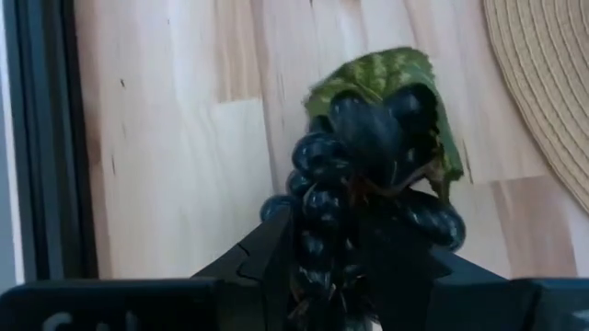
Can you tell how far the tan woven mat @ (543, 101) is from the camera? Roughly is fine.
It's about 13 centimeters away.

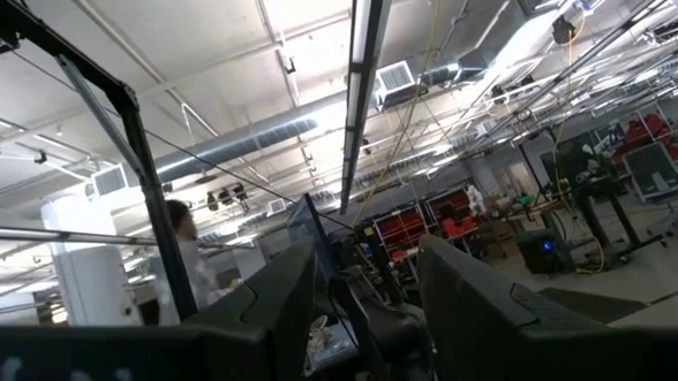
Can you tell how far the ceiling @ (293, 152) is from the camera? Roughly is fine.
It's about 512 centimeters away.

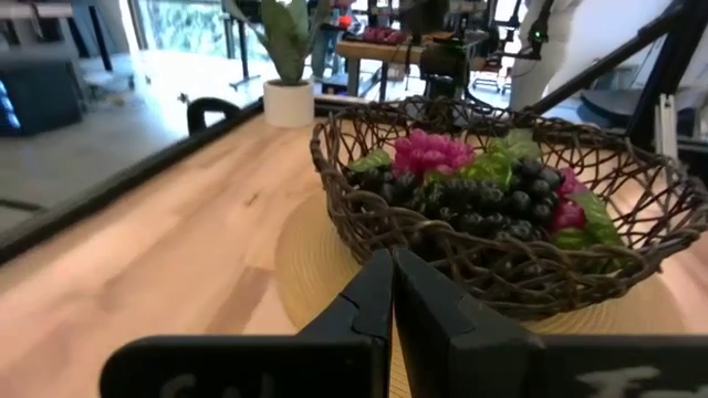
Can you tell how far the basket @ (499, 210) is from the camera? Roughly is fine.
It's about 28 centimeters away.

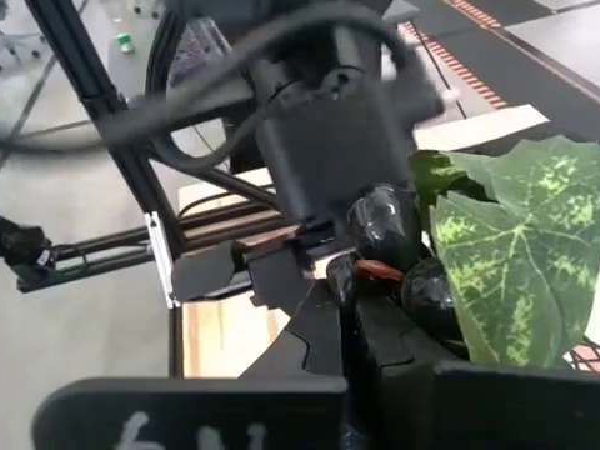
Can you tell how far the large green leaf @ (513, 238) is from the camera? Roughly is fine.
It's about 8 centimeters away.

